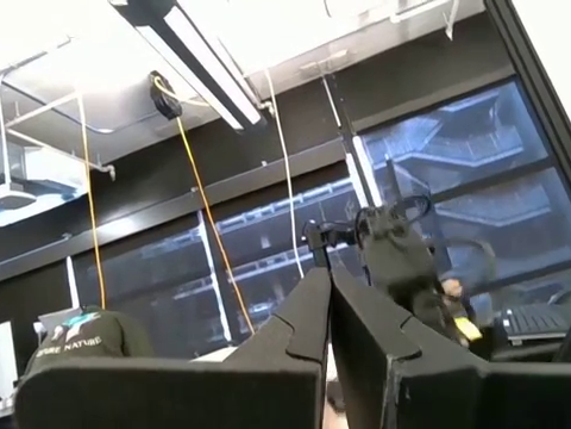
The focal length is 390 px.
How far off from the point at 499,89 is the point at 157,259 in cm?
320.1

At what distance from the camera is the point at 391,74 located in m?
3.217

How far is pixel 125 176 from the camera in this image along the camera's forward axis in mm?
3577

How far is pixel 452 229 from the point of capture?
301.6cm

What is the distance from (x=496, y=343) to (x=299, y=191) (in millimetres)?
2337

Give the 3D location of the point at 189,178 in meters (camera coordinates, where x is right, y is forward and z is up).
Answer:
(-0.862, 3.459, 0.325)

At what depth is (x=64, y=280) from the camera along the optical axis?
11.529 ft

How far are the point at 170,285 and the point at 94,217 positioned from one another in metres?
0.984

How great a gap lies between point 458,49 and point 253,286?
2572 mm

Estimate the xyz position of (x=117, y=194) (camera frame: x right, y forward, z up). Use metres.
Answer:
(-1.564, 3.554, 0.181)

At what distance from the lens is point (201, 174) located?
11.295ft

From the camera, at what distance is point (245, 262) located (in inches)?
127.98

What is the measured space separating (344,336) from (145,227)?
11.735ft

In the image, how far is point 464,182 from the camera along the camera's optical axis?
3.056m

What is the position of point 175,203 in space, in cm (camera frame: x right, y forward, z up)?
(-97.8, 341.3, 9.9)

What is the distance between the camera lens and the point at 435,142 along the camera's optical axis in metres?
3.144

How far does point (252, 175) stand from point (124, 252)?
1.366 meters

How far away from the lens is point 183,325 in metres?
3.267
